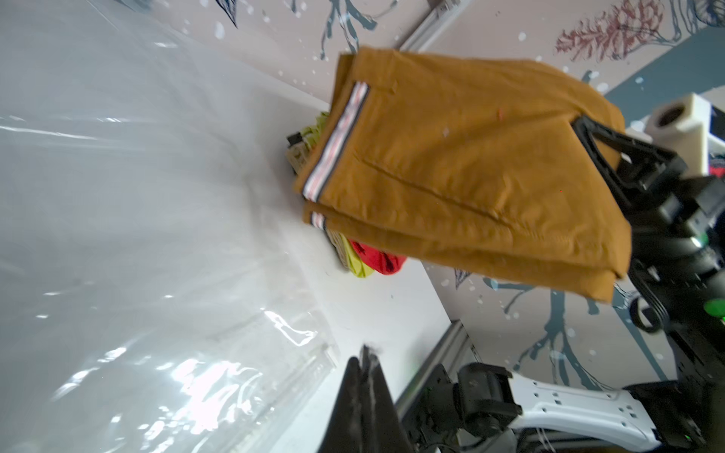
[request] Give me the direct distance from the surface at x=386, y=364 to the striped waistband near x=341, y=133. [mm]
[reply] Around 382 millimetres
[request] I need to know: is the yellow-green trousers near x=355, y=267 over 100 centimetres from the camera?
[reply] Nope
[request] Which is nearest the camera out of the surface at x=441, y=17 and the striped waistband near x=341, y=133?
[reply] The striped waistband near x=341, y=133
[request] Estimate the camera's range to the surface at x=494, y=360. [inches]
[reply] Around 28 inches
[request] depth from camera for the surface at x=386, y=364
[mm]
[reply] Around 450 millimetres
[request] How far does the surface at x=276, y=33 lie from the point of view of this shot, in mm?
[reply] Around 593 millimetres
